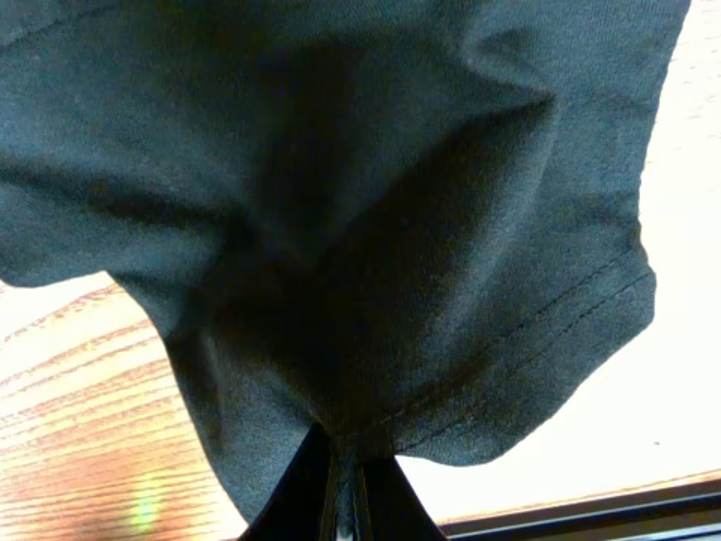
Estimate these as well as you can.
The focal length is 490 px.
What's the distance to pixel 705,272 from the camera position? Answer in a sentence.
Answer: It's roughly 0.159 meters from the lens.
What's the distance to pixel 708,471 from the camera position? Answer in a sentence.
Answer: It's roughly 0.233 meters from the lens.
What's the distance to pixel 717,436 from the camera position? Answer in a sentence.
Answer: It's roughly 0.216 meters from the lens.
